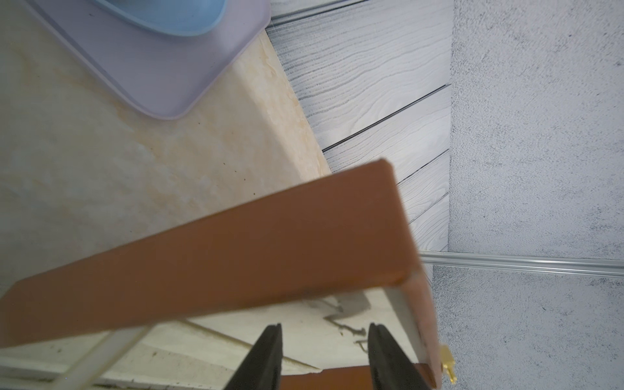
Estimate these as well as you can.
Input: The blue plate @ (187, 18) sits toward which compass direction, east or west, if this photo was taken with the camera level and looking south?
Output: East.
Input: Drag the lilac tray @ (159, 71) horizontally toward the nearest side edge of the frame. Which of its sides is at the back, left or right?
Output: Right.
